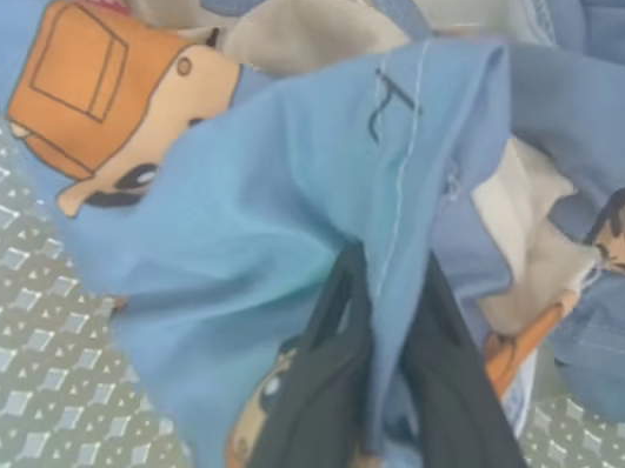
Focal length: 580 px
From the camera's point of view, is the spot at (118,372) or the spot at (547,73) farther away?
The spot at (118,372).
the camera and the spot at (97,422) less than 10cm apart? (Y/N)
N.
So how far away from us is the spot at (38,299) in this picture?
~16.9cm.
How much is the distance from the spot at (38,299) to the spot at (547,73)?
~15.0cm.
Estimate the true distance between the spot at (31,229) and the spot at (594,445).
~17.7cm.
